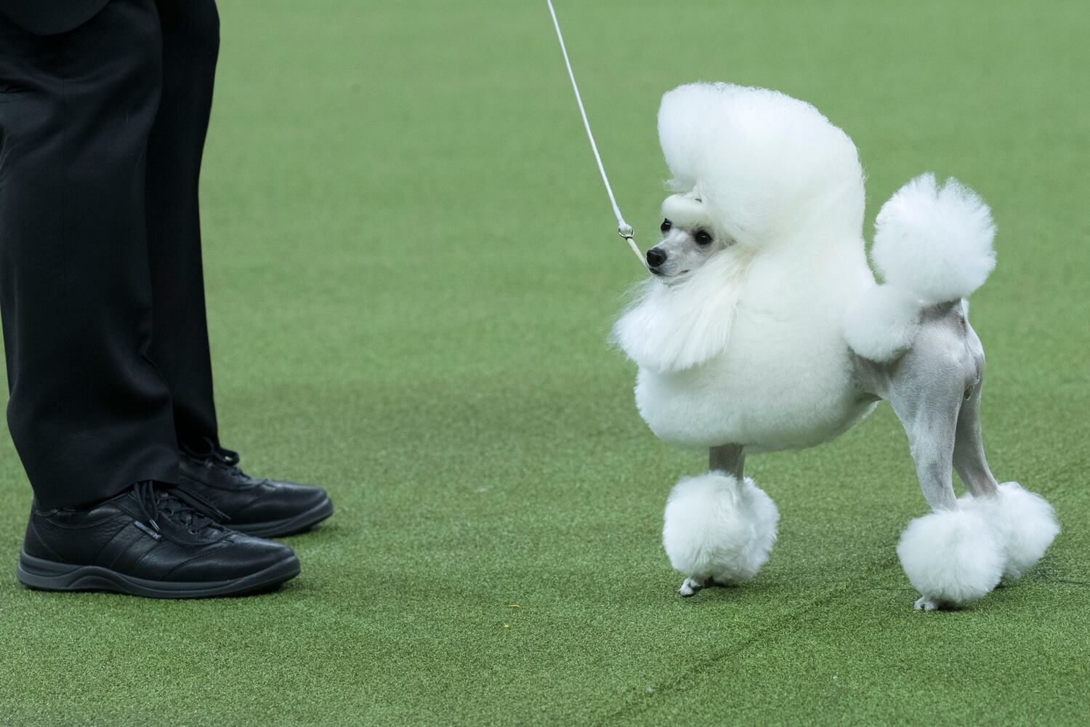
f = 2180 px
- true length of the white poodle at [814, 337]: 0.57 meters
- distance the black leather shoe at [148, 549] to the white poodle at [814, 337]: 0.76 meters
- the black leather shoe at [148, 549] real-world length: 0.30 meters
- distance from camera to the black leather shoe at [148, 549]: 2.36 meters
- the black leather shoe at [148, 549] aperture needed: 0.12 meters
